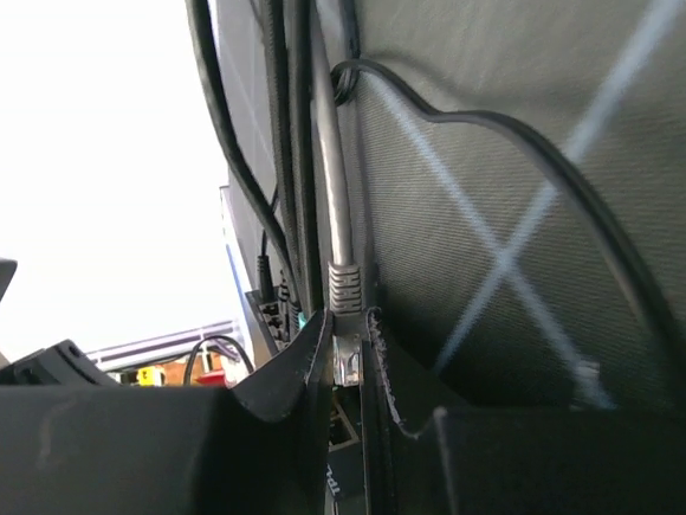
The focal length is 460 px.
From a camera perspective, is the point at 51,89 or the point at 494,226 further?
the point at 51,89

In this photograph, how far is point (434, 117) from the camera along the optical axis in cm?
9.7

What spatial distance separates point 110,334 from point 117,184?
28.5 centimetres

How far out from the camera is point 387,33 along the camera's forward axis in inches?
4.35

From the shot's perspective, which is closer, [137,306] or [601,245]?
[601,245]

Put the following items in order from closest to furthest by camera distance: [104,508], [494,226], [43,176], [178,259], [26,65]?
1. [104,508]
2. [494,226]
3. [26,65]
4. [43,176]
5. [178,259]

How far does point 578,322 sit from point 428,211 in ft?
0.150

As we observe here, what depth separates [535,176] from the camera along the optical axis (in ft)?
0.240

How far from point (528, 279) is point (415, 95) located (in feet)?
0.159

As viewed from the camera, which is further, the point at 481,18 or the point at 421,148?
the point at 421,148

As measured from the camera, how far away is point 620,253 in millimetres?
60

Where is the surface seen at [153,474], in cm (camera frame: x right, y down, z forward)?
(-1.2, 1.4, 3.0)

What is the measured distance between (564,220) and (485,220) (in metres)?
0.020

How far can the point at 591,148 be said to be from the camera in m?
0.062

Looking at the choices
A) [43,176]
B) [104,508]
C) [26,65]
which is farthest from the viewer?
[43,176]

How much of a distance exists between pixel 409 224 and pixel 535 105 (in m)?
0.051

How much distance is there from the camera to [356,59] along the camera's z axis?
12.4 centimetres

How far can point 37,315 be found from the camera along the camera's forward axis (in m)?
0.588

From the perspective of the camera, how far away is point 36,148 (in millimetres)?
427

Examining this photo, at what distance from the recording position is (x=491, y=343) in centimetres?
9.2

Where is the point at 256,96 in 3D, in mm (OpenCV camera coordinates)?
(-49, -90, 262)

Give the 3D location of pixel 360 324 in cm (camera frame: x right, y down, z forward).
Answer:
(0.5, 2.0, 13.7)
